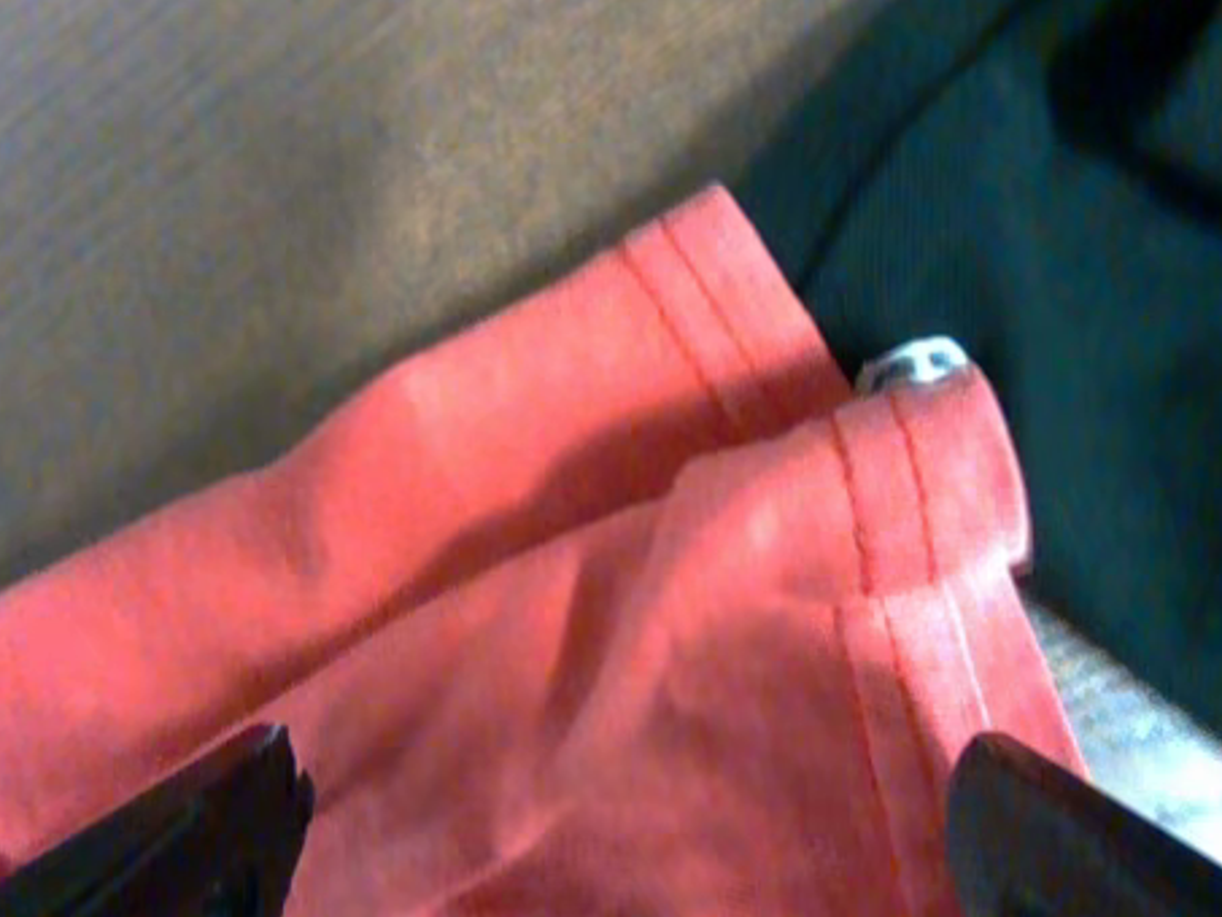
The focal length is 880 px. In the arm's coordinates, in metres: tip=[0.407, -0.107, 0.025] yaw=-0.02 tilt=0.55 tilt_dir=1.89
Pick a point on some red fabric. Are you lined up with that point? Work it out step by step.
Red fabric: pixel (605, 594)
Spot straight below the gripper: (640, 750)
Error right in the image ≈ -0.003 m
Error up in the image ≈ 0.019 m
Image right, in the arm's axes = (cos(yaw), sin(yaw)) = (cos(-0.02), sin(-0.02)) = (1.000, -0.020)
Image up, in the arm's axes = (-sin(yaw), cos(yaw)) = (0.020, 1.000)
Move = error right × image right + error up × image up = -0.003 × (1.000, -0.020) + 0.019 × (0.020, 1.000) = (-0.003, 0.019) m
Target = tip + move = (0.407, -0.107) + (-0.003, 0.019) = (0.404, -0.088) m
Distance to move = √((-0.003)² + 0.019²) = 0.019 m
Lined up (within 0.02 m)? 0.019 < 0.02, so yes
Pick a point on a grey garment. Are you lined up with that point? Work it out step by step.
Grey garment: pixel (155, 190)
Spot straight below the gripper: (640, 750)
Error right in the image ≈ -0.090 m
Error up in the image ≈ 0.084 m
Image right, in the arm's axes = (cos(yaw), sin(yaw)) = (cos(-0.02), sin(-0.02)) = (1.000, -0.020)
Image up, in the arm's axes = (-sin(yaw), cos(yaw)) = (0.020, 1.000)
Move = error right × image right + error up × image up = -0.090 × (1.000, -0.020) + 0.084 × (0.020, 1.000) = (-0.088, 0.086) m
Target = tip + move = (0.407, -0.107) + (-0.088, 0.086) = (0.319, -0.021) m
Distance to move = √((-0.088)² + 0.086²) = 0.123 m
Lined up (within 0.02 m)? 0.123 ≥ 0.02, so no
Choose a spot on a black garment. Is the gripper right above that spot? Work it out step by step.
Black garment: pixel (1131, 176)
Spot straight below the gripper: (640, 750)
Error right in the image ≈ 0.062 m
Error up in the image ≈ 0.071 m
Image right, in the arm's axes = (cos(yaw), sin(yaw)) = (cos(-0.02), sin(-0.02)) = (1.000, -0.020)
Image up, in the arm's axes = (-sin(yaw), cos(yaw)) = (0.020, 1.000)
Move = error right × image right + error up × image up = 0.062 × (1.000, -0.020) + 0.071 × (0.020, 1.000) = (0.063, 0.070) m
Target = tip + move = (0.407, -0.107) + (0.063, 0.070) = (0.470, -0.037) m
Distance to move = √(0.063² + 0.070²) = 0.094 m
Lined up (within 0.02 m)? 0.094 ≥ 0.02, so no
